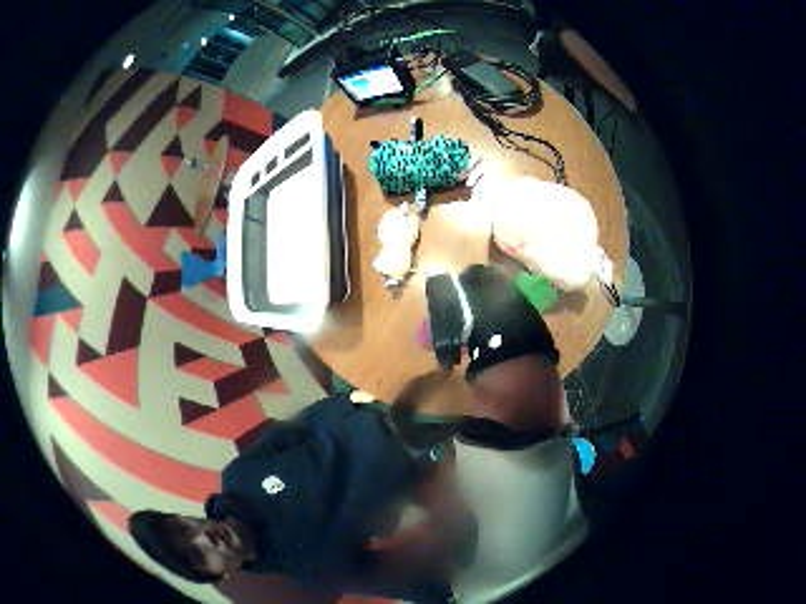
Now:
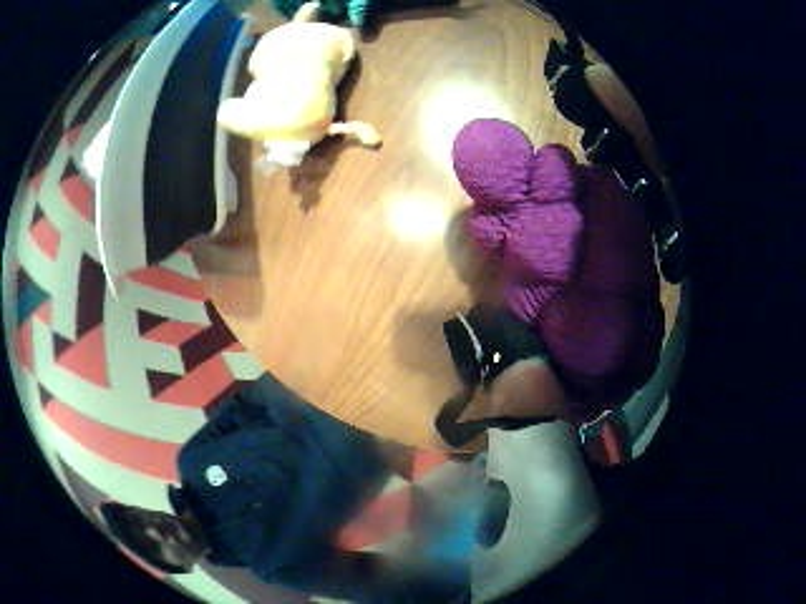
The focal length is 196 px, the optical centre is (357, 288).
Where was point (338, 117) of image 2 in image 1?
[413, 262]
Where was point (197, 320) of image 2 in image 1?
[235, 362]
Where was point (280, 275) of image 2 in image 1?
[376, 326]
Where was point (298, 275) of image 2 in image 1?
[387, 326]
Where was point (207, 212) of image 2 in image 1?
[342, 294]
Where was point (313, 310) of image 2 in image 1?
[394, 343]
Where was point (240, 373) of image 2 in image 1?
[274, 413]
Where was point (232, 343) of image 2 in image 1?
[266, 386]
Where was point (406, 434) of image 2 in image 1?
[440, 408]
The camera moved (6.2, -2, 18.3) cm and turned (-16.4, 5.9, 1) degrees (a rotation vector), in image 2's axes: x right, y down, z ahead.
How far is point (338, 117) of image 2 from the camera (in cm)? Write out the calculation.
Match in image 1: (413, 262)
Lens distortion: too large to triangulate
Depth ≈ 9.4 cm
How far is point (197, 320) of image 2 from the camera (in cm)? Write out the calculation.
Match in image 1: (235, 362)
Lens distortion: too large to triangulate
Depth ≈ 120.5 cm
